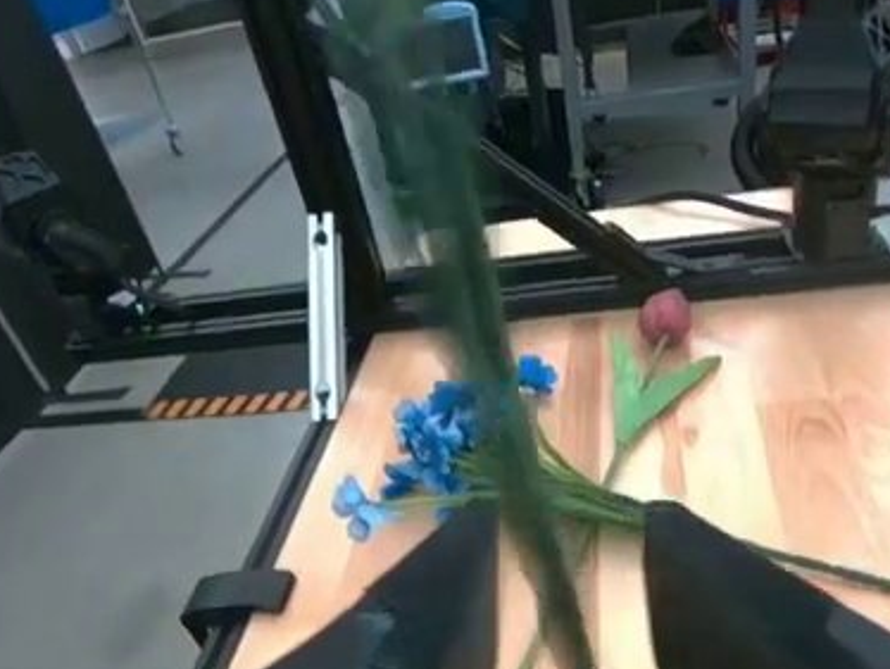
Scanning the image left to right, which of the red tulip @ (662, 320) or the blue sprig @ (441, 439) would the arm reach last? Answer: The red tulip
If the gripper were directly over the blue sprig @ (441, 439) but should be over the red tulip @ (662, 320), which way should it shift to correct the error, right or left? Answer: Right
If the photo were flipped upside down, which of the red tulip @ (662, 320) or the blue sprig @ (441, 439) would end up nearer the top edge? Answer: The blue sprig
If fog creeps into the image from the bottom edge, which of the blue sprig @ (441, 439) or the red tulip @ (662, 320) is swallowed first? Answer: The blue sprig
